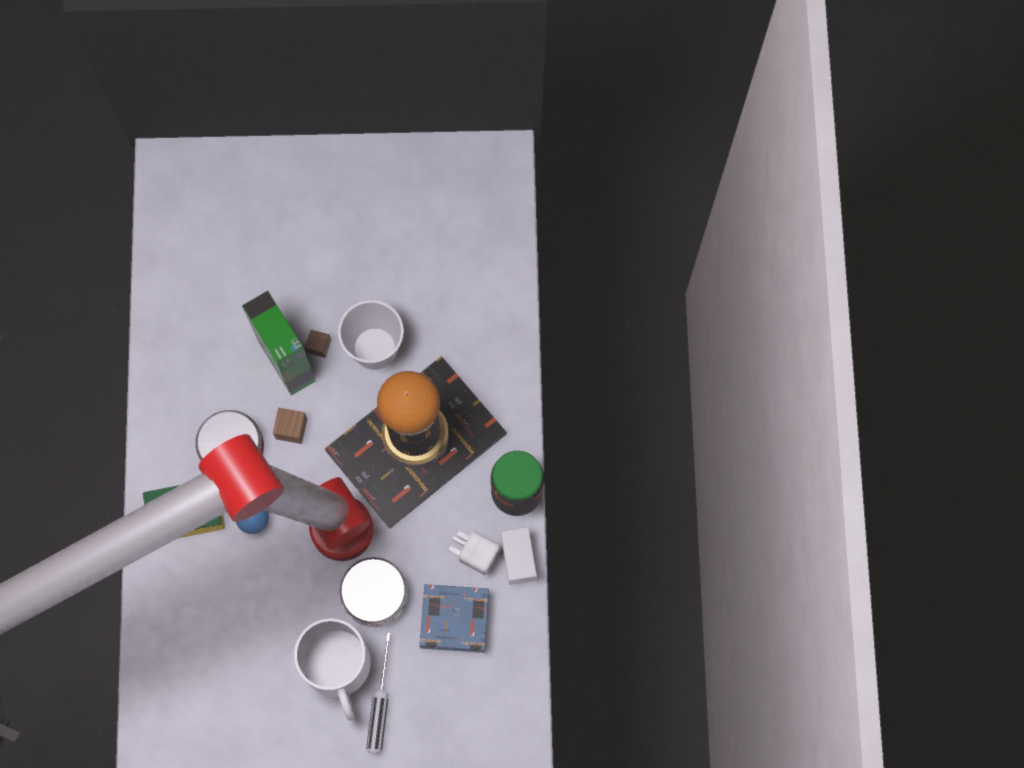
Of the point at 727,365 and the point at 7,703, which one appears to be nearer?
the point at 727,365

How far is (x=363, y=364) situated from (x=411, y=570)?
0.272m

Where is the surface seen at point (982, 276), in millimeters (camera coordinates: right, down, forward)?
(846, -193, 3306)

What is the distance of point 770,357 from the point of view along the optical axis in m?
2.309

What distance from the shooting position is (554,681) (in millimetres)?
3114

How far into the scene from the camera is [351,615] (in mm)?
2300

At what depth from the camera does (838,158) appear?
336.4 centimetres

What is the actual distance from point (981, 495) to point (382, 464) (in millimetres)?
1291

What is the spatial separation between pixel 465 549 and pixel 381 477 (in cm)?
14.9

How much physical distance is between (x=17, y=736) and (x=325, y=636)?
42.0cm

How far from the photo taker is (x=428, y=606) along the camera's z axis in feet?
7.573

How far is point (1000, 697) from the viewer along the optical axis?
10.204ft

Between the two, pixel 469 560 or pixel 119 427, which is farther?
pixel 119 427

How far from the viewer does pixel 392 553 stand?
7.722ft

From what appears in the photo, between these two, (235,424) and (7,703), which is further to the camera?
(7,703)

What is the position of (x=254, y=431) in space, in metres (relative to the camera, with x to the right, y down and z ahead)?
(-0.330, 0.061, 2.359)

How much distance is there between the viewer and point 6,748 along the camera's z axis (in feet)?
10.108
